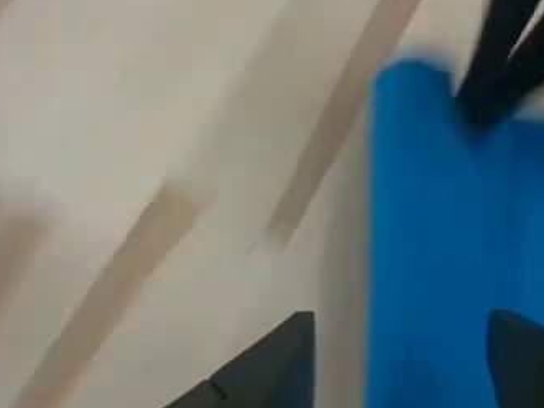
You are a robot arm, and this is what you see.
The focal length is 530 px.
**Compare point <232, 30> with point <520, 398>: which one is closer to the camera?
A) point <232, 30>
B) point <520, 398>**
B

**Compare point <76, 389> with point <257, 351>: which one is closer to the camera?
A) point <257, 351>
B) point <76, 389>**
A

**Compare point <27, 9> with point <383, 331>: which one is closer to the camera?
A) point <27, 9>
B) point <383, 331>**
B

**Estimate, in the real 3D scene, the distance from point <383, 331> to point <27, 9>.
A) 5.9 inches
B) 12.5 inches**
A

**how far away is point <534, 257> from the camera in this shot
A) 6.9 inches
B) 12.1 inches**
A

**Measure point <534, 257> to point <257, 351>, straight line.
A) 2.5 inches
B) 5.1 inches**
B

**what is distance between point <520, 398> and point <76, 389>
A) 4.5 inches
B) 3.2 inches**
A

